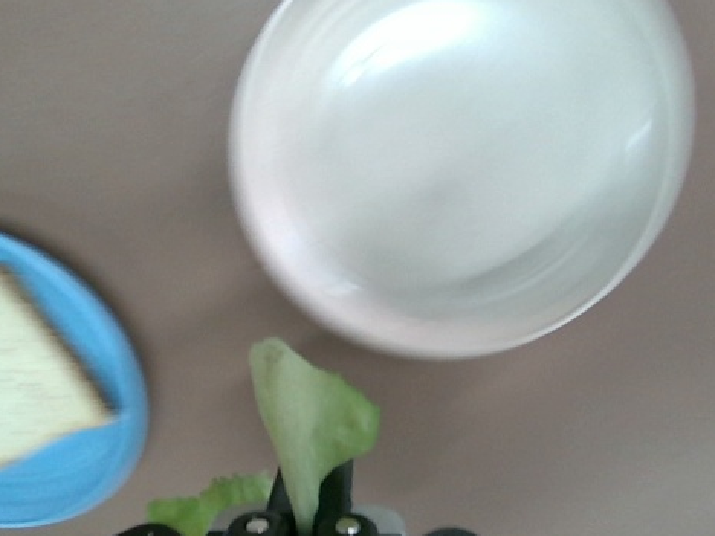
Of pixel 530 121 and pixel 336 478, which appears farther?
pixel 530 121

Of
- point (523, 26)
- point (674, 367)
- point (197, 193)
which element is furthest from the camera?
point (674, 367)

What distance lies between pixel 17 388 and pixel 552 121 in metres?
0.313

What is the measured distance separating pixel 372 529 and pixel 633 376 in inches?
10.29

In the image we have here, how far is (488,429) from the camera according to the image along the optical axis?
0.347m

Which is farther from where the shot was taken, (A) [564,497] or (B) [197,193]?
(A) [564,497]

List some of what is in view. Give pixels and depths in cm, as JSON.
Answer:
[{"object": "blue plate", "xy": [97, 466], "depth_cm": 34.8}, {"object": "lettuce", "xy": [310, 426], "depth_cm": 15.2}]

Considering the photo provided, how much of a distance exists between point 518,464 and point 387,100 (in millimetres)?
229

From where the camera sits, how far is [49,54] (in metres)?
0.279

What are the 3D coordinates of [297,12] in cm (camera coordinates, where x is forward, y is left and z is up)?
(25.1, 2.6, 10.9)

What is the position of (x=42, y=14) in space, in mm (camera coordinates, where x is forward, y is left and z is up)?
(273, 147, 118)

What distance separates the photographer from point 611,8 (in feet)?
0.807

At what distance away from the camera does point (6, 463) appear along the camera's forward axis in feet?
1.133

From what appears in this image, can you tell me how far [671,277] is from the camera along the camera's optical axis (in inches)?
12.11

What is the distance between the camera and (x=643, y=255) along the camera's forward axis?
276 millimetres

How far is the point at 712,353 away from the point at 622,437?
70mm

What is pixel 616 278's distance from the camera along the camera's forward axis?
0.928 ft

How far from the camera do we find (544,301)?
0.299 metres
